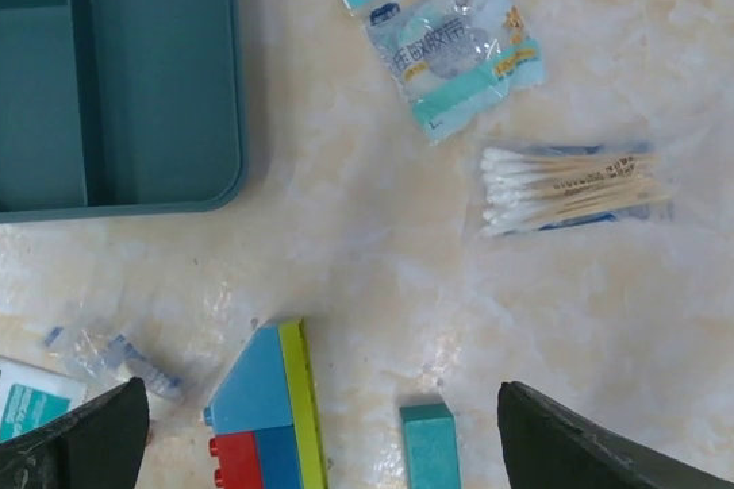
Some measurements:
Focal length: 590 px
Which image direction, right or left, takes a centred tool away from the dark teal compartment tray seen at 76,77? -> right
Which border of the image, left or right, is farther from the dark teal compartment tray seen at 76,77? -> right
